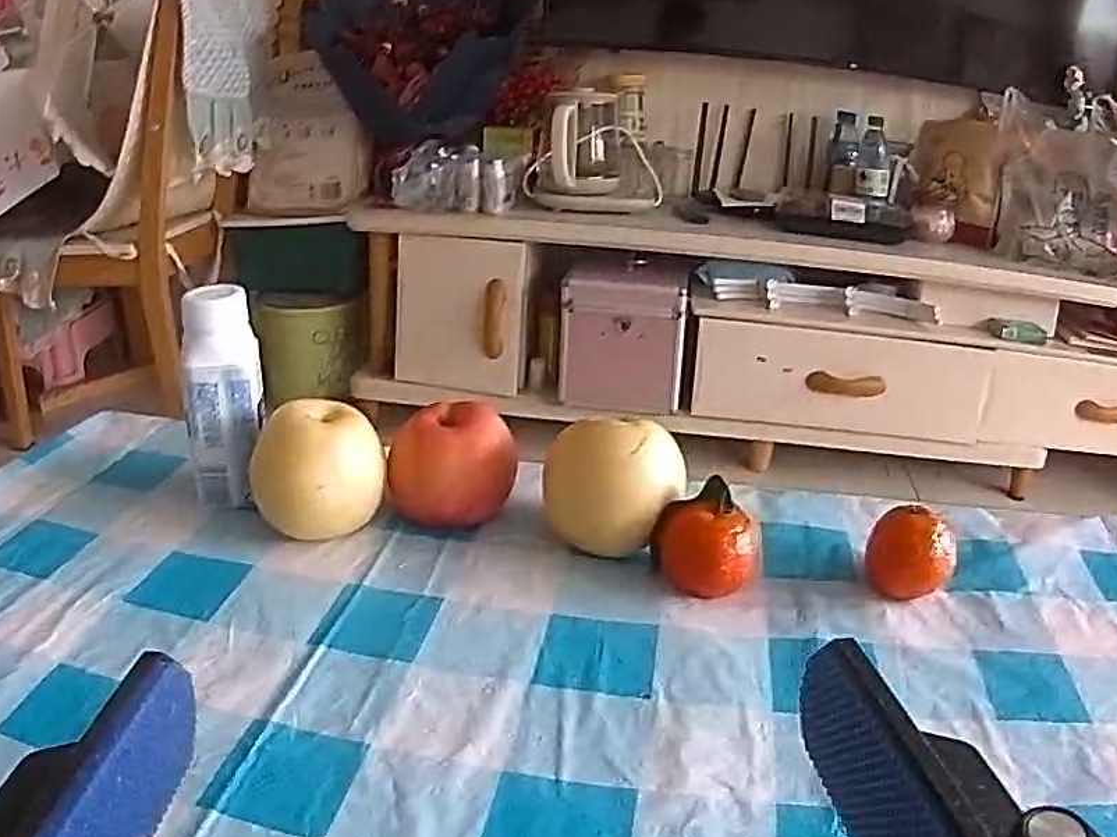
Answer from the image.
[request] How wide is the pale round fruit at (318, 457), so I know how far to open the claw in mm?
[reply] Around 77 mm, I'd say.
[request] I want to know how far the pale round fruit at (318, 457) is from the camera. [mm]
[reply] Its depth is about 457 mm.
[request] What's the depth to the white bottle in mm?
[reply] Roughly 475 mm.
